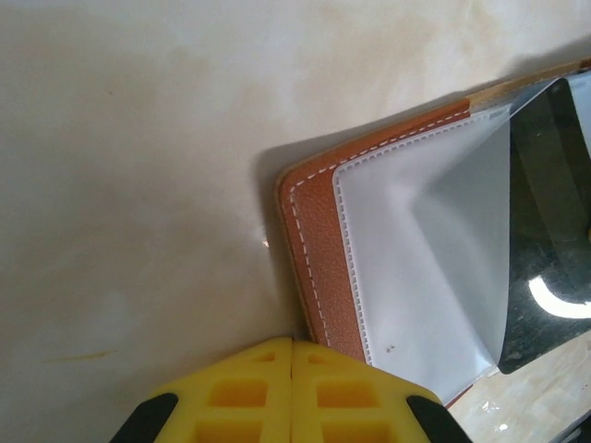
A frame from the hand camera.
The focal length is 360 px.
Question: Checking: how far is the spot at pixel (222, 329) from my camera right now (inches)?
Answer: 3.2 inches or so.

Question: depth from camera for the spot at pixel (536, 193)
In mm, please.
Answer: Looks like 109 millimeters.

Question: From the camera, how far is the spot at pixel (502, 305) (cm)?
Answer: The spot at pixel (502, 305) sits about 12.2 centimeters away.

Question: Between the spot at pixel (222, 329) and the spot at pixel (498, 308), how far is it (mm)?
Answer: My estimate is 95 millimeters.

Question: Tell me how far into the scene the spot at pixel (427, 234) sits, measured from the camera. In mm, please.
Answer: Roughly 96 millimeters from the viewpoint.

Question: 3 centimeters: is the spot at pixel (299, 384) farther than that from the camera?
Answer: yes

